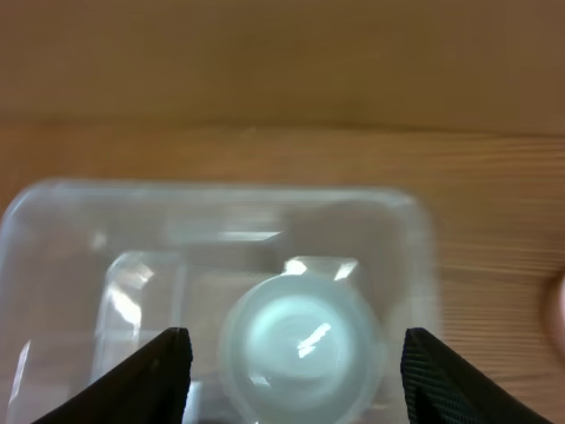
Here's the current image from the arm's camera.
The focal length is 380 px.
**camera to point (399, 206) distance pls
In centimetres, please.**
approx. 25.8 cm

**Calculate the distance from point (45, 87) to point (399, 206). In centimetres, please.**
approx. 36.7 cm

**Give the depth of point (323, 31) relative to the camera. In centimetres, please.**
approx. 30.9 cm

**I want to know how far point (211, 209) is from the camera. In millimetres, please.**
approx. 269 mm

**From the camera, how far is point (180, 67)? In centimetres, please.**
approx. 35.6 cm

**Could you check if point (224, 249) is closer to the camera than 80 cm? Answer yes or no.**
yes

